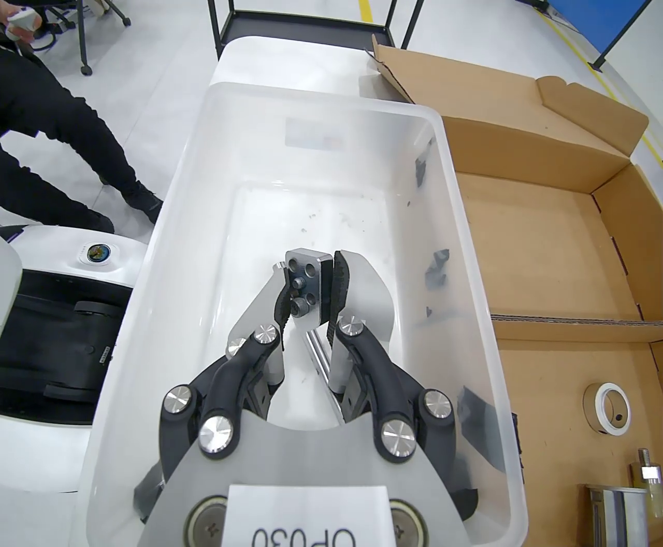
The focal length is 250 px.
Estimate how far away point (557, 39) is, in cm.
218.6
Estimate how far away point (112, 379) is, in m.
0.126
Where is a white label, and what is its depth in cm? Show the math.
Position in the image: (308, 513)
Opposite edges: (225, 515), (391, 515)
Size in the image = 391 − 225 = 166 px
Physical size ≈ 3.2 cm
Depth = focal length × physical size ÷ size in the image = 250 × 3.2 ÷ 166 = 4.8 cm
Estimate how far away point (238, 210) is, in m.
0.264
